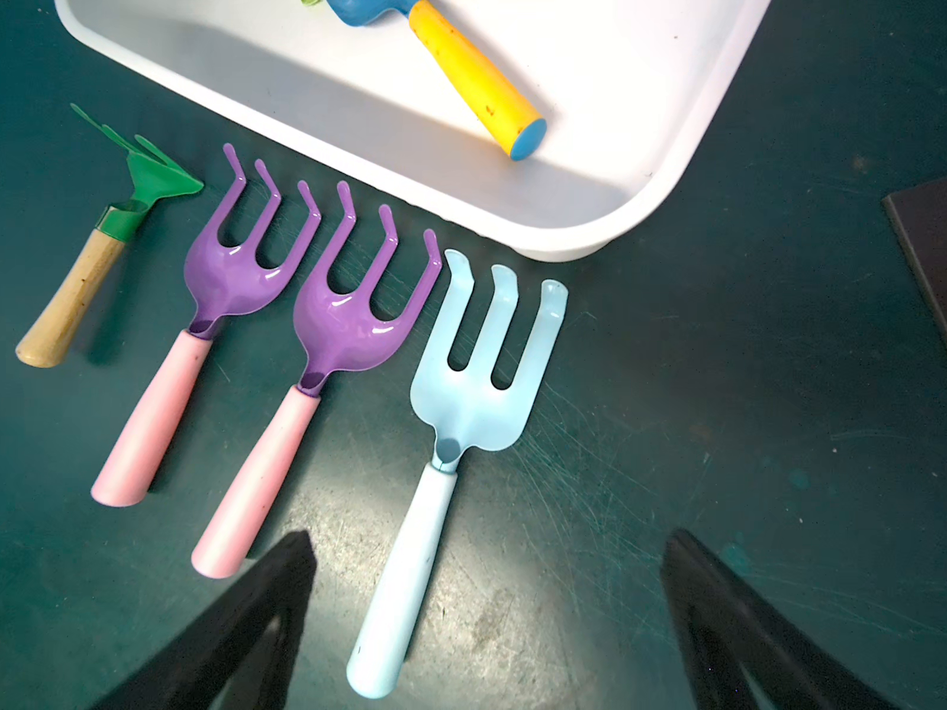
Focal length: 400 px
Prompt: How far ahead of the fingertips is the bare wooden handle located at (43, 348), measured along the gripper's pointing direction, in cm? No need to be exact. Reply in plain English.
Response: The forward offset of the bare wooden handle located at (43, 348) from the gripper's fingertips along the tool axis is 16 centimeters.

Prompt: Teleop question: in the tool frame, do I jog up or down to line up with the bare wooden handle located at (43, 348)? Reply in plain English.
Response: For pointing at the bare wooden handle located at (43, 348), the required vertical shift in gripper coordinates is down.

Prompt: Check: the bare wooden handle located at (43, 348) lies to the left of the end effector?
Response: yes

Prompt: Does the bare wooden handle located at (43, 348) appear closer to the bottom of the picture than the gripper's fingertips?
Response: No.

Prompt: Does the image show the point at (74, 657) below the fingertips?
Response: Yes.

